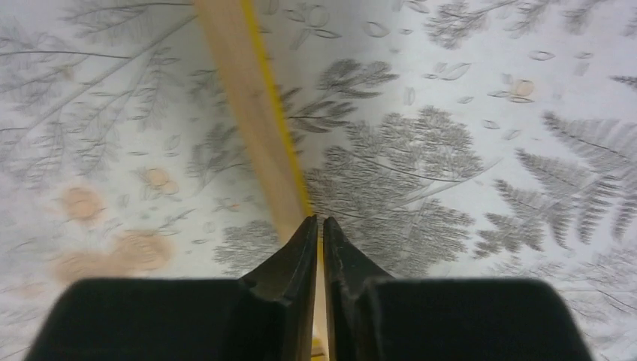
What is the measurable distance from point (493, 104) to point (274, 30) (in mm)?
101

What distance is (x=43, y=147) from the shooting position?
0.151m

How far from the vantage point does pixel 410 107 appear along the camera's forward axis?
5.71 inches

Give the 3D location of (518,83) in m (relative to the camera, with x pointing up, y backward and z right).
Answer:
(0.044, -0.140, 0.086)

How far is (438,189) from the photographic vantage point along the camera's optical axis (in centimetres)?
16.7

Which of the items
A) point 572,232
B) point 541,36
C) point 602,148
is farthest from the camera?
point 572,232

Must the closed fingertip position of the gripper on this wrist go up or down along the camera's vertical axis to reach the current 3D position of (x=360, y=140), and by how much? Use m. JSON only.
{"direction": "up", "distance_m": 0.039}

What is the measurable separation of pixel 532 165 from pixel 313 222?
0.115 m

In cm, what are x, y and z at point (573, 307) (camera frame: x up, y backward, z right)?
(-8.2, -21.4, 16.8)

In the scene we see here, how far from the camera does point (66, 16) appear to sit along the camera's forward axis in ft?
0.406

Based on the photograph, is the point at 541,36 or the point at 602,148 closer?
the point at 541,36

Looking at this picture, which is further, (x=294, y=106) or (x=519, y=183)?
(x=519, y=183)

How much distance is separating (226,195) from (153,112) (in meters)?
0.051

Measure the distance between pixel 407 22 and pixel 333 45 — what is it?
0.030 metres

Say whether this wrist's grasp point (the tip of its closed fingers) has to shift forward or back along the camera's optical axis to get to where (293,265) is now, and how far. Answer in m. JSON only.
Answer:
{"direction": "back", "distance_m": 0.062}

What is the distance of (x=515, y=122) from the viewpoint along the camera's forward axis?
0.149 m

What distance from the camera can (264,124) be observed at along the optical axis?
14.5 cm

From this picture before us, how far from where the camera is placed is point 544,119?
14.9 cm

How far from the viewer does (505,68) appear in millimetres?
137

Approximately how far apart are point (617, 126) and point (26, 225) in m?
0.302

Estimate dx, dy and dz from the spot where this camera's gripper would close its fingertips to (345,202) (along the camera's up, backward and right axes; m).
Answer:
(0.009, -0.020, 0.013)

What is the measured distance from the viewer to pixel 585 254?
19.1cm

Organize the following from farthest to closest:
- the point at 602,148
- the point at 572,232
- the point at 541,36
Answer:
the point at 572,232
the point at 602,148
the point at 541,36

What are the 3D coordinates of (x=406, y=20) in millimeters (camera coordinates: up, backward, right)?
(64, -127, 33)

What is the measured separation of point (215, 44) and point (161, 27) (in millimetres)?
21

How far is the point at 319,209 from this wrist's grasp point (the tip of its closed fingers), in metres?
0.022
